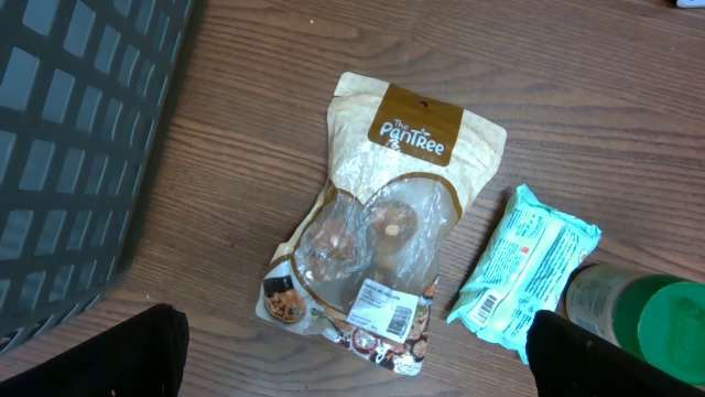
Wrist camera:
Seen from the camera, of the point at x=607, y=358 and the bag seen at x=379, y=221 the further one is the bag seen at x=379, y=221.
Comparing the point at x=495, y=264 and the jar seen at x=646, y=324, the more distant object is the point at x=495, y=264.
The Euclidean distance from the jar seen at x=646, y=324 to the bag seen at x=379, y=221 measures 19 centimetres.
The point at x=302, y=214 lies at roughly 32 centimetres from the camera.
